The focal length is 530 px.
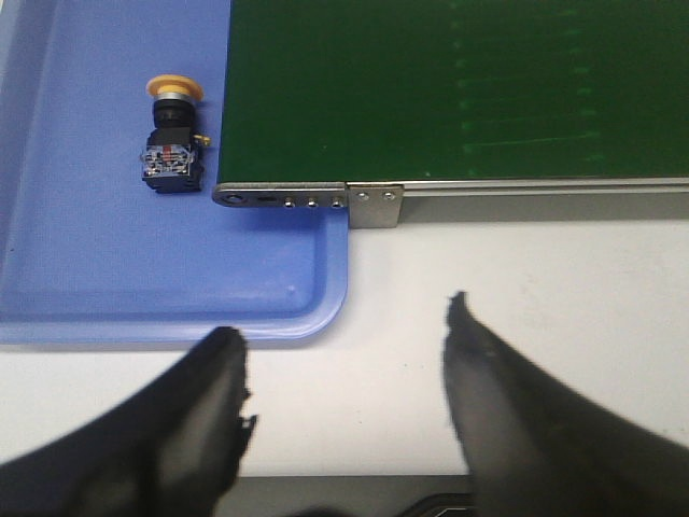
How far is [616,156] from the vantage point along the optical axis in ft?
0.975

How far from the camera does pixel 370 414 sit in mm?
322

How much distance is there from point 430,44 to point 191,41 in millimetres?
191

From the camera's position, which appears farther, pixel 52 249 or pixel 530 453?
pixel 52 249

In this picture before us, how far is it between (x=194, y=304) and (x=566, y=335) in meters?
0.240

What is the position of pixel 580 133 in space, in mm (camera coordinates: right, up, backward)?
(133, 59, -302)

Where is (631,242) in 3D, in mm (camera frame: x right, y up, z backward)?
(188, -4, -352)

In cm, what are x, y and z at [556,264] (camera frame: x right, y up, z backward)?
(13.8, -1.8, -35.0)

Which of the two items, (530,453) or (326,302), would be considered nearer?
(530,453)

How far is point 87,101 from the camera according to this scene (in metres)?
0.396

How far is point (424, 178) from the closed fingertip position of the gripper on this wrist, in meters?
0.196

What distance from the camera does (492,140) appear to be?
302 millimetres

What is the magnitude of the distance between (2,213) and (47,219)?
28 mm

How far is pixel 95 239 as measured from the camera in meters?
0.370

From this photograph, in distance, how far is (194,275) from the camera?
360mm

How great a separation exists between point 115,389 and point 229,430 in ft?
0.898

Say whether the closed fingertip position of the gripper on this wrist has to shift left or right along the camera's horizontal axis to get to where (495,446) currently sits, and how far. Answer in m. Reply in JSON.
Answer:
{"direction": "right", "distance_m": 0.024}

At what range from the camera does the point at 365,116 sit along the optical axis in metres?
0.310

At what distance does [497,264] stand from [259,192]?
0.163 m

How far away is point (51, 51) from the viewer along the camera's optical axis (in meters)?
0.408

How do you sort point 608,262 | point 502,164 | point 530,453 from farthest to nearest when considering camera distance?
point 608,262 > point 502,164 > point 530,453

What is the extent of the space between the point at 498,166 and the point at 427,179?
40 millimetres

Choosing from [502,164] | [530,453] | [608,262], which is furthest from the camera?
[608,262]

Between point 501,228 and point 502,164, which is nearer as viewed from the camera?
point 502,164

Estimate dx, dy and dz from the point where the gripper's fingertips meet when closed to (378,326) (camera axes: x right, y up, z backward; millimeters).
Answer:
(22, -24, -223)

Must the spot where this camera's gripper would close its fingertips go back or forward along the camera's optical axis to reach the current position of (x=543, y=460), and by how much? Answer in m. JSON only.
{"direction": "back", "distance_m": 0.050}

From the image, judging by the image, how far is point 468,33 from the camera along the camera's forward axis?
12.81 inches
